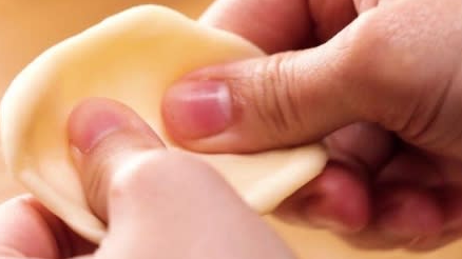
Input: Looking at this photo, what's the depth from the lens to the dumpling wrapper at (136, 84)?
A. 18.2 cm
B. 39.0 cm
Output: B
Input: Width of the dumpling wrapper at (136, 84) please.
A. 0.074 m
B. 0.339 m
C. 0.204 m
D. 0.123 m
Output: A
